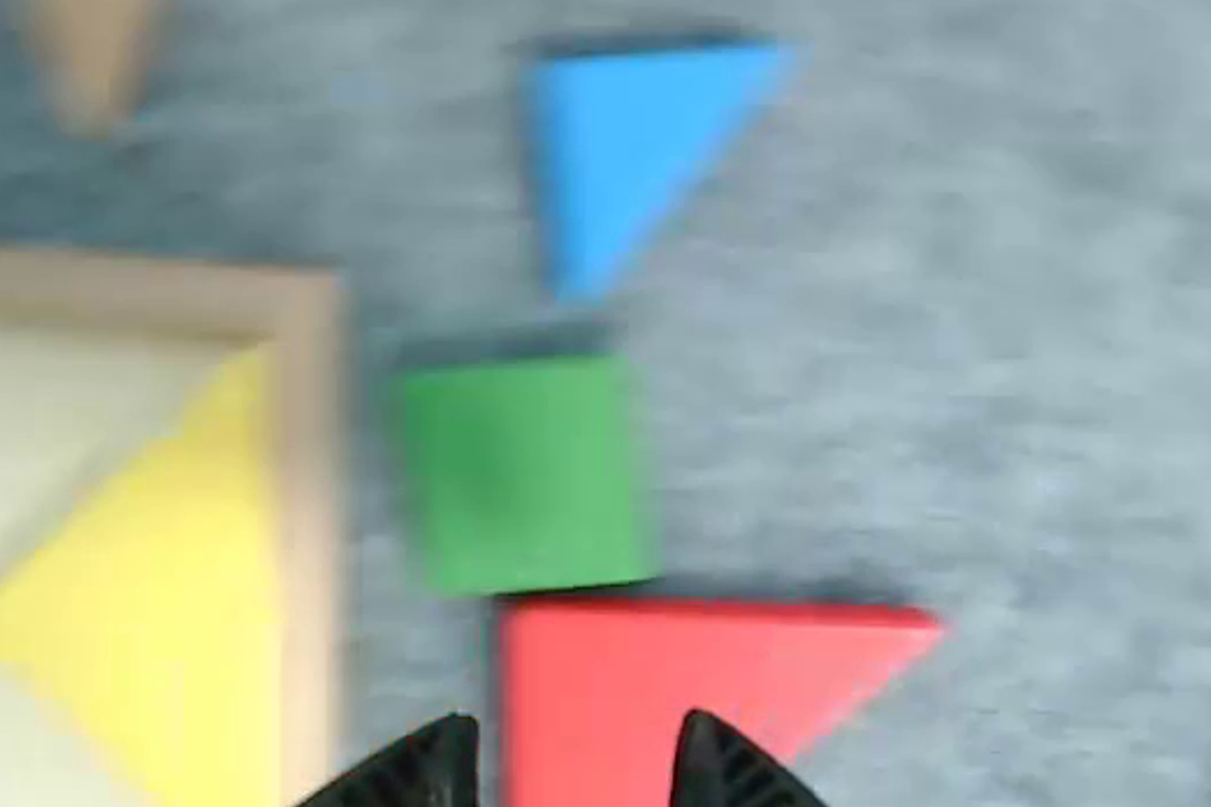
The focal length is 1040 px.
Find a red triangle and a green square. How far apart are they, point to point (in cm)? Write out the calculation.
Red triangle: at (602, 675), depth ≈ 16.7 cm
Green square: at (520, 446), depth ≈ 15.9 cm
Offset across the image ≈ 3.8 cm
Depth offset = 16.7 - 15.9 = 0.8 cm
Distance = √(offset across the image² + depth offset²) = √(3.8² + 0.8²) = 3.9 cm
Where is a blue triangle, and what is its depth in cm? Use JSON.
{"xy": [634, 126], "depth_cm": 14.9}
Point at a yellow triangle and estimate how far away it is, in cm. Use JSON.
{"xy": [138, 618], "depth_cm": 16.9}
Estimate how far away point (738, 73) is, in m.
0.147
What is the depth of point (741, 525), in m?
0.170
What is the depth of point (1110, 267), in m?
0.159
